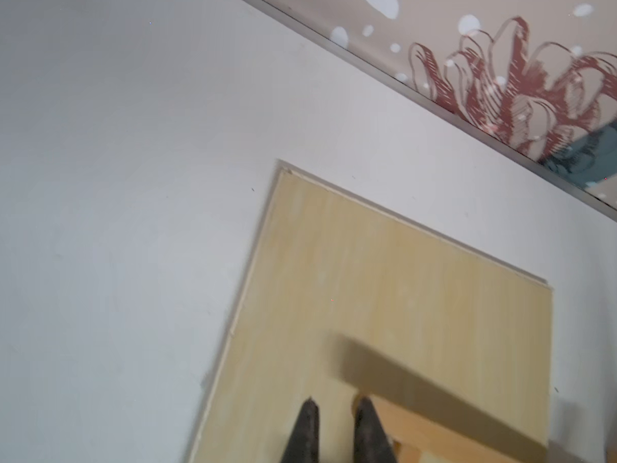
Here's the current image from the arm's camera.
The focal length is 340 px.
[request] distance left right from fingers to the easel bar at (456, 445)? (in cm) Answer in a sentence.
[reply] To be in line with the easel bar at (456, 445), the fingertips should slide 8.2 cm to the right.
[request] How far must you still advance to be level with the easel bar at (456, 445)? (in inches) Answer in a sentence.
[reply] Depth-wise, along the approach, the easel bar at (456, 445) lies in front of the fingers by 3.2 in.
